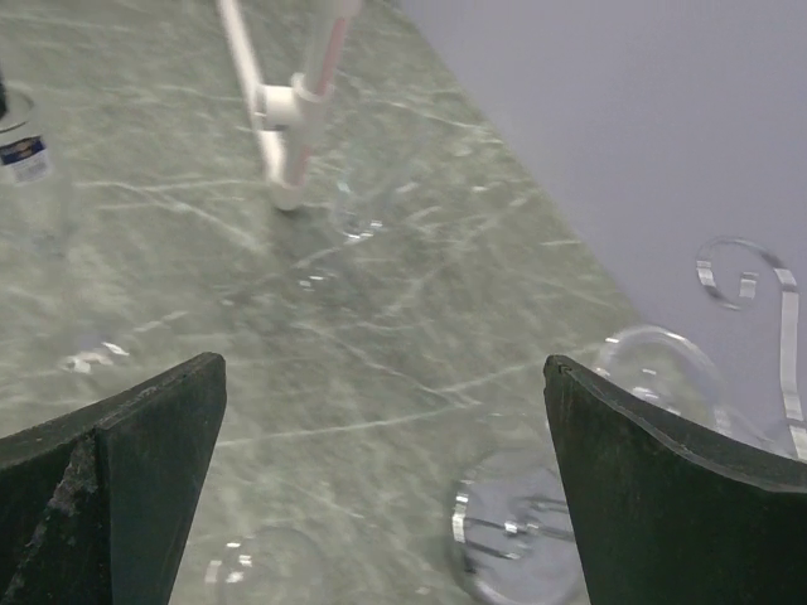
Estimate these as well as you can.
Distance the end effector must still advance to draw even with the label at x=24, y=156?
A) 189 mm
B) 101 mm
A) 189 mm
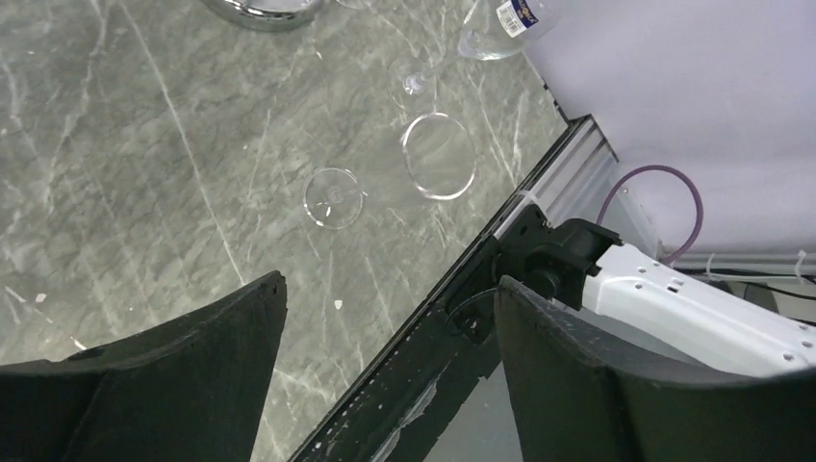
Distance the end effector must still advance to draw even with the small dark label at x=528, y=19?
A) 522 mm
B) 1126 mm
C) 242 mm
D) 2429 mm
C) 242 mm
